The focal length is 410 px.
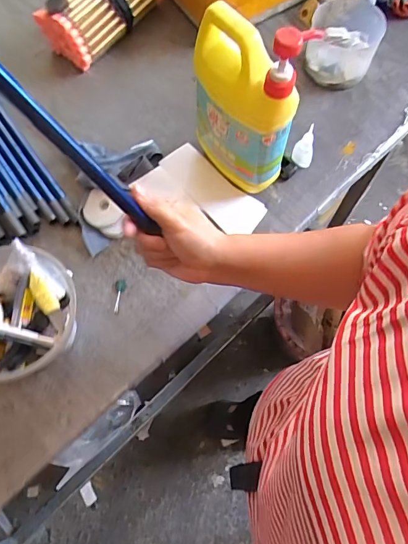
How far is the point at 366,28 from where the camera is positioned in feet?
2.410

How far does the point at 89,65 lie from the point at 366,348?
2.366 ft

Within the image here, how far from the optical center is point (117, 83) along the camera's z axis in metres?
0.743

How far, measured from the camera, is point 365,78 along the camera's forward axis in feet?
2.423

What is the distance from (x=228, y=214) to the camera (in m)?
0.641

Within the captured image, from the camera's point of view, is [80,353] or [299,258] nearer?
[299,258]

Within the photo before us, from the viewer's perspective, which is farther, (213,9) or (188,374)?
(188,374)

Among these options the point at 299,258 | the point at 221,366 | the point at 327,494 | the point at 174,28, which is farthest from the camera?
the point at 221,366

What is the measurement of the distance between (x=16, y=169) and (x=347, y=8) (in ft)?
2.023

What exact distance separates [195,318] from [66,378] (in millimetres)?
193

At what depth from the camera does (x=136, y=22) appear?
80.8cm

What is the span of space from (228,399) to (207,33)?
105.1 centimetres

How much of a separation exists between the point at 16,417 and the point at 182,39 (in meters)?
0.718

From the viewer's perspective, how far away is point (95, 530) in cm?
117.1

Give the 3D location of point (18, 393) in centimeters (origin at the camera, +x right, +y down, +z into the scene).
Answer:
(-24.8, 16.2, 54.1)

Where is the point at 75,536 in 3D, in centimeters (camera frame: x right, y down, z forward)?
(-37.5, 77.1, 115.9)

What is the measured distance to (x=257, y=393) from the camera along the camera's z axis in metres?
1.268

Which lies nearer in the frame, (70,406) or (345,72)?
(70,406)

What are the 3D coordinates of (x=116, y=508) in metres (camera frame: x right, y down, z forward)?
(-0.262, 0.707, 1.195)

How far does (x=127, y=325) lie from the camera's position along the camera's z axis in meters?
0.578

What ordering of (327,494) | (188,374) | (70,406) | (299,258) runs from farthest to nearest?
(188,374) → (70,406) → (299,258) → (327,494)

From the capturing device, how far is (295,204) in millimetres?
657

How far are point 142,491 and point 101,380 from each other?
834mm
